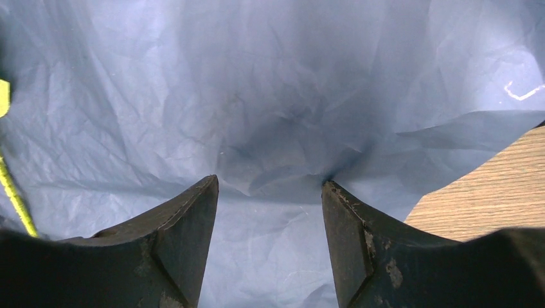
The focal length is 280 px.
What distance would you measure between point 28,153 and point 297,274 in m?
0.218

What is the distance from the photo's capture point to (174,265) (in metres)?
0.086

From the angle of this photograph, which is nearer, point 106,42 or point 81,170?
point 106,42

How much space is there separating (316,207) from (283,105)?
0.073 metres

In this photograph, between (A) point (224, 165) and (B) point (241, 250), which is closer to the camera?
(A) point (224, 165)

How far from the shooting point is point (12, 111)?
0.195 meters

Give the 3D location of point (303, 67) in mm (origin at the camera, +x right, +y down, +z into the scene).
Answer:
(14, -42, 132)

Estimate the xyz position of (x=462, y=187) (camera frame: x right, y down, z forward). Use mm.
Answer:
(111, 19, 162)

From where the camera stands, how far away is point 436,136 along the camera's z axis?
0.454ft

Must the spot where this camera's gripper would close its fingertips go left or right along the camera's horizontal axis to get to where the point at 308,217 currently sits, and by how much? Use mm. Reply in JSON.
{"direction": "right", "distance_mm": 26}

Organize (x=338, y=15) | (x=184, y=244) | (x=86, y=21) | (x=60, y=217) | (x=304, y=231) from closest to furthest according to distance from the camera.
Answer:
(x=184, y=244), (x=338, y=15), (x=86, y=21), (x=304, y=231), (x=60, y=217)

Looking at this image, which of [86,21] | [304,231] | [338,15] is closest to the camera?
[338,15]

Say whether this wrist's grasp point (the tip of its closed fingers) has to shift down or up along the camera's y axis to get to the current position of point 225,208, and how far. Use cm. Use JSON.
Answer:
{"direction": "down", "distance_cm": 2.0}

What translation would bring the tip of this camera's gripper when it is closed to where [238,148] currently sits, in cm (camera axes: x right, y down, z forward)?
(-1.8, -2.1, 1.3)

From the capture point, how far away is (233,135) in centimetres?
15.9

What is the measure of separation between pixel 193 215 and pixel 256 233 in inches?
3.79

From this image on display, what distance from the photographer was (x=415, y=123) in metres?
0.136

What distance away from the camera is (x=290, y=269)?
19.9 cm

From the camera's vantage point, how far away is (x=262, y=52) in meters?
0.131

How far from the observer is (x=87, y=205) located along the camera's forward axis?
0.213 m

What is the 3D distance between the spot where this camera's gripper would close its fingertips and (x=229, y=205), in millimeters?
50

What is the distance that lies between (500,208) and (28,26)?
0.986 feet

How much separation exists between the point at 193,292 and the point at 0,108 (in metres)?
0.200

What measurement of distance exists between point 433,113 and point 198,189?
0.116 m

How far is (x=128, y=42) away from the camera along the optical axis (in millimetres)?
142

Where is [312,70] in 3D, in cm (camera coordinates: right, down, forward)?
(1.8, -4.0, 13.2)

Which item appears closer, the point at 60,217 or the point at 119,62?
the point at 119,62
